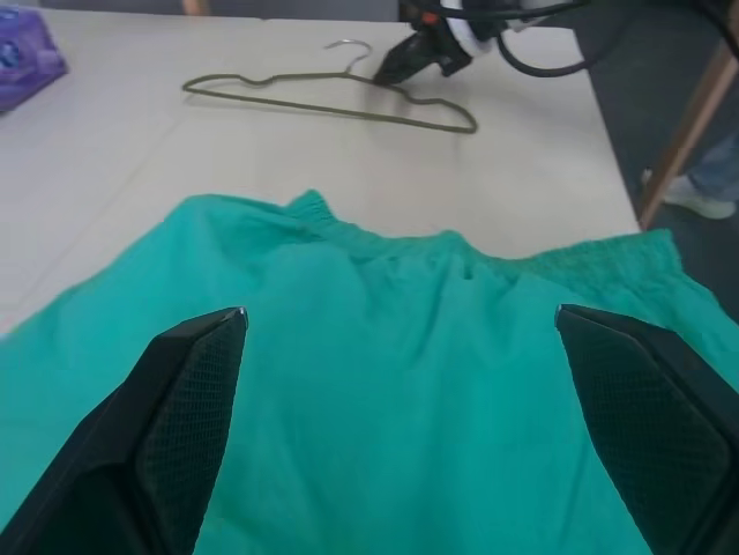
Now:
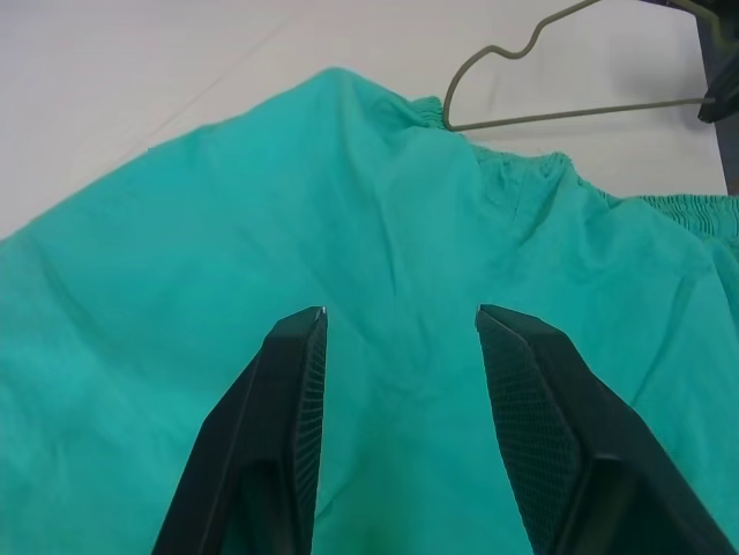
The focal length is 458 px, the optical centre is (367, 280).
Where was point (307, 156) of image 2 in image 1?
[171, 309]
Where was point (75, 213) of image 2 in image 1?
out of view
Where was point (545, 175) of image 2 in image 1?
[434, 262]
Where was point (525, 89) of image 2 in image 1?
[414, 151]
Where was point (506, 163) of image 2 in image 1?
[392, 258]
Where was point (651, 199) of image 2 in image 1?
[555, 253]
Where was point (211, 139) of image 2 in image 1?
[68, 310]
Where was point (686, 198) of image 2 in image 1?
[589, 246]
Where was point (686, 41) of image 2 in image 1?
[565, 59]
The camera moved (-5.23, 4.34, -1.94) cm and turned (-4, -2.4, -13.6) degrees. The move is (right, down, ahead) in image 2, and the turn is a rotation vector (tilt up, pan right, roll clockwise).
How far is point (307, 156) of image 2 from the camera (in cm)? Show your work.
Same point in image 1: (171, 309)
Lens distortion: small
Corrected for the turn = (171, 309) rotated by (4, 2.4, 13.6) degrees = (195, 233)
Disparity in x = 195 - 307 = -112 px
Pixels from centre = 195 - 367 = -172 px
Depth = (focal length · move right - pixels from centre · move ahead) / disparity = (458 · (-5.23) - (-172) · (-1.94)) / (-112) = (-2395.34 - 333.68) / (-112) = -2729.02 / (-112) = 24.4 cm
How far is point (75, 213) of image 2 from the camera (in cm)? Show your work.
Same point in image 1: out of view, so can't triangulate
Depth ≈ 21.9 cm
